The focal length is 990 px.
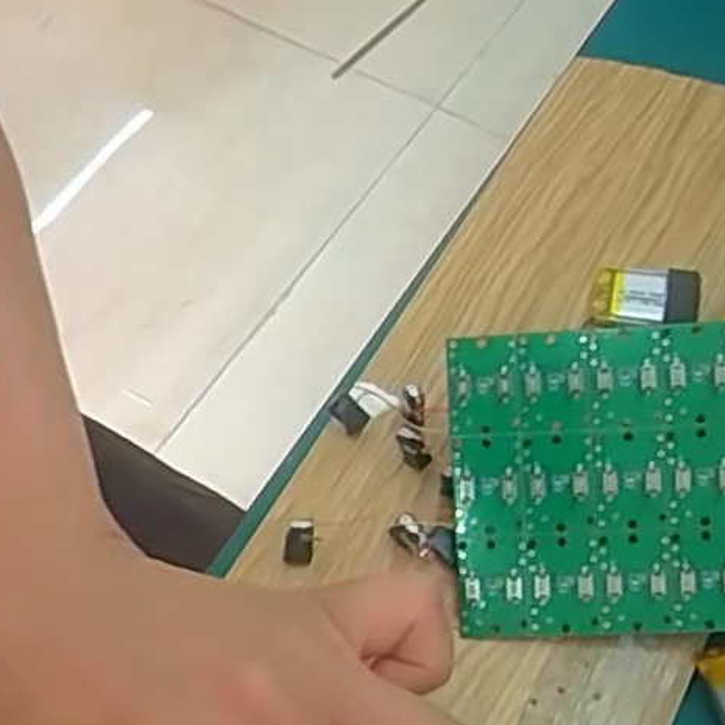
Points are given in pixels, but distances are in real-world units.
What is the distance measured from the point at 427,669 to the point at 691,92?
0.776 ft

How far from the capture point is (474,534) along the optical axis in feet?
0.836

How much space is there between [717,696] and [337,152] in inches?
46.47

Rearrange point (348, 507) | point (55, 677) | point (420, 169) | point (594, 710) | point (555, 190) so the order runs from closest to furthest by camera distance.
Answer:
point (55, 677) < point (594, 710) < point (348, 507) < point (555, 190) < point (420, 169)

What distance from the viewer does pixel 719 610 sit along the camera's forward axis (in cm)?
24.4

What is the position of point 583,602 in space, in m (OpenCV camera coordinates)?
(0.057, 0.061, 0.249)

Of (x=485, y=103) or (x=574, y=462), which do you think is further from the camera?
(x=485, y=103)

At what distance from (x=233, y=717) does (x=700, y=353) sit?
0.477 feet

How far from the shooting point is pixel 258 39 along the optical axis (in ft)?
4.797

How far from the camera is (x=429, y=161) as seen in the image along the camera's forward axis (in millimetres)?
1335

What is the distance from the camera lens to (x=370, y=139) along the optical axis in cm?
136.3

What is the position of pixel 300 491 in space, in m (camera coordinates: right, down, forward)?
(-0.017, 0.036, 0.275)

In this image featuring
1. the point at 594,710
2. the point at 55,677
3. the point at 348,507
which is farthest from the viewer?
the point at 348,507

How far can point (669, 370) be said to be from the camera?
0.249 m

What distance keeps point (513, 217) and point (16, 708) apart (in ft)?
0.691

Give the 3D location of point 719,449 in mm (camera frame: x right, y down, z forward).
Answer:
(90, 22, 247)

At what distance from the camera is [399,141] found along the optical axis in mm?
1356

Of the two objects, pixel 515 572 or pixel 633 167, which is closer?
pixel 515 572

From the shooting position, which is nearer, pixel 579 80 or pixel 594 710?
pixel 594 710

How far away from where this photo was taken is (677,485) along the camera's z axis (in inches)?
9.75

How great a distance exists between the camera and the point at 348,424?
281mm

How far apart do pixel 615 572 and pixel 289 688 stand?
9.9 cm

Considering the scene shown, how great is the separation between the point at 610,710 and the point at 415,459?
0.084 meters
